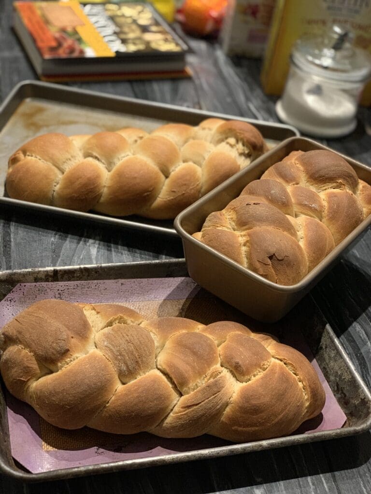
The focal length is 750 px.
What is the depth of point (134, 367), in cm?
69.4
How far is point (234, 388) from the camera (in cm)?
69.9
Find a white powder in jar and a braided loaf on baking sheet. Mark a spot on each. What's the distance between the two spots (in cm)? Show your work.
White powder in jar: at (317, 106), depth ≈ 109.7 cm
Braided loaf on baking sheet: at (132, 168), depth ≈ 87.3 cm
Difference across the image ≈ 27.7 cm
Depth difference = 109.7 − 87.3 = 22.4 cm
Straight-line distance = √(difference across the image² + depth difference²) = √(27.7² + 22.4²) = 35.6 cm
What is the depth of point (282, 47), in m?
1.141
